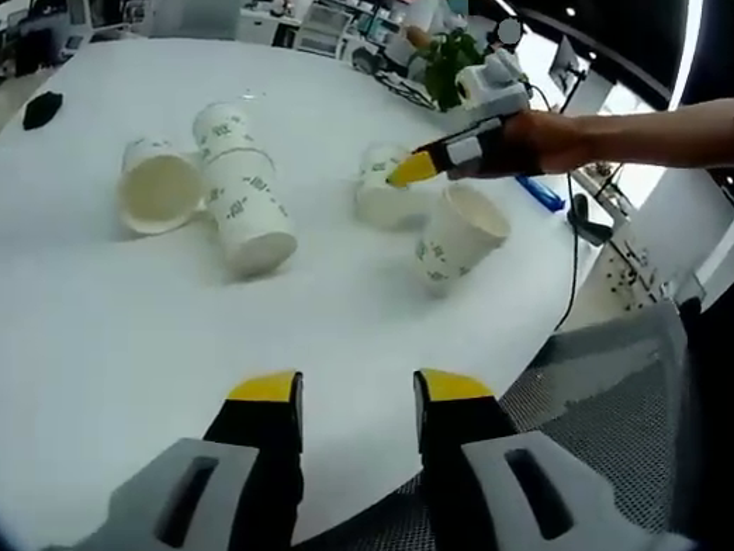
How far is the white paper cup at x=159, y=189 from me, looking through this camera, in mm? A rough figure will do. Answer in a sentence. I'd estimate 197 millimetres.
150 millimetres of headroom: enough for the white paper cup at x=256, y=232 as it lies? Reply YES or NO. YES
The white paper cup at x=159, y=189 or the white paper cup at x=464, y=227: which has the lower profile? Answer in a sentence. The white paper cup at x=159, y=189 is less tall.
